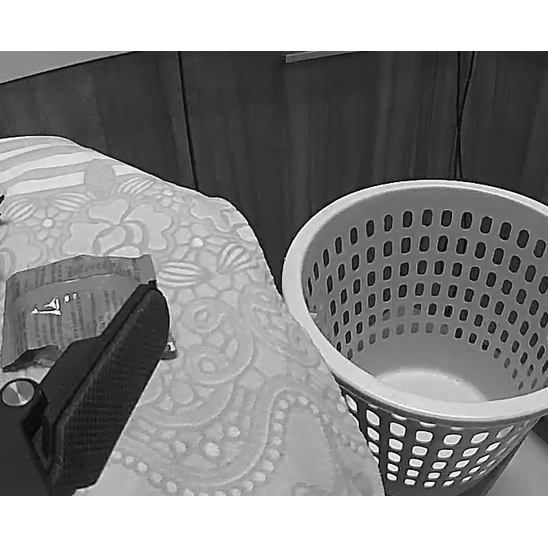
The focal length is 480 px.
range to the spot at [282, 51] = 53.7 cm
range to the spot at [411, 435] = 30.0 cm
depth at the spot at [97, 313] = 25.3 cm
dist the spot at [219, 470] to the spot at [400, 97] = 60.7 cm
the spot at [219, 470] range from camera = 20.3 cm
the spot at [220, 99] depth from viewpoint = 54.5 cm
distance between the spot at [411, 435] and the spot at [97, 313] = 20.7 cm
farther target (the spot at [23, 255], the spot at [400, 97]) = the spot at [400, 97]
